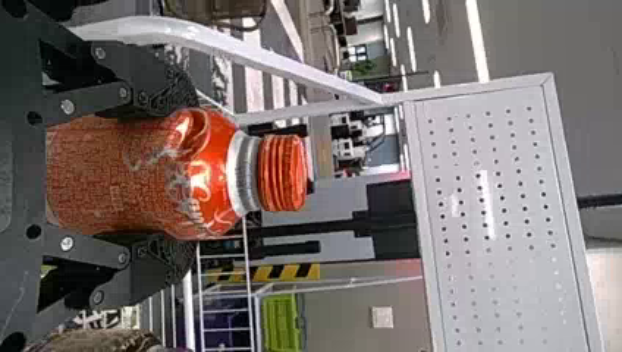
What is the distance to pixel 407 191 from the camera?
1.348 meters

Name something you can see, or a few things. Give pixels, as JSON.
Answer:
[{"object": "orange bottle", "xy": [145, 172]}]

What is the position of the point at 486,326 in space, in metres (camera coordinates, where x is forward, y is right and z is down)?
(0.396, 0.220, 0.191)

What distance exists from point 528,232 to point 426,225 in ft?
0.411

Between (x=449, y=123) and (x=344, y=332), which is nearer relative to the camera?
(x=449, y=123)

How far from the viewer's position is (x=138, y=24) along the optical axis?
0.746 feet

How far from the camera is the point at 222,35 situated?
0.262 meters

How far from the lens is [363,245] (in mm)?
2115

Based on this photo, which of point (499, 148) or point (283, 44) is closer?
point (499, 148)

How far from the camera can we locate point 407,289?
1892 millimetres

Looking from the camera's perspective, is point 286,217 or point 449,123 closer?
point 449,123

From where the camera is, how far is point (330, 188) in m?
2.211

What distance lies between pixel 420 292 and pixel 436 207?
1675 millimetres

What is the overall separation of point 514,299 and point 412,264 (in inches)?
64.14

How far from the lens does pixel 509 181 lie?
40.4 cm

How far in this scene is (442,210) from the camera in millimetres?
415

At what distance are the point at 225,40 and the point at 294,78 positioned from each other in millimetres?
87

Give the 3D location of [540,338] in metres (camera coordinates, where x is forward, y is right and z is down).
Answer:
(0.385, 0.281, 0.200)
